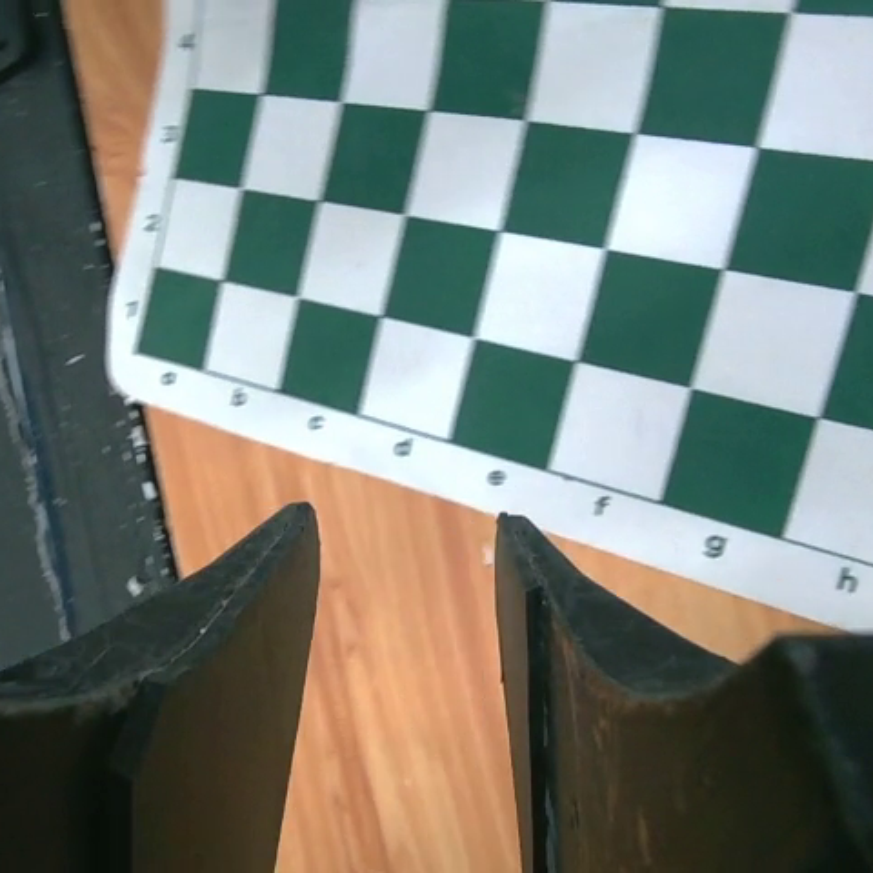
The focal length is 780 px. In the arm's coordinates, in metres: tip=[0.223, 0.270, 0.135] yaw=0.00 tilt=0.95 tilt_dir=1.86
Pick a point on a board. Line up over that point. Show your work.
Board: at (648, 271)
Where the gripper would land: (551, 490)
Error right in the image ≈ 0.033 m
Error up in the image ≈ 0.069 m
Image right, in the arm's axes = (cos(yaw), sin(yaw)) = (cos(0.00), sin(0.00)) = (1.000, 0.000)
Image up, in the arm's axes = (-sin(yaw), cos(yaw)) = (0.000, 1.000)
Move = error right · image right + error up · image up = 0.033 · (1.000, 0.000) + 0.069 · (0.000, 1.000) = (0.033, 0.069) m
New position = tip + move = (0.223, 0.270) + (0.033, 0.069) = (0.256, 0.339) m
Distance to move = √(0.033² + 0.069²) = 0.076 m
Lined up already (within 0.02 m)? 0.076 ≥ 0.02, so no
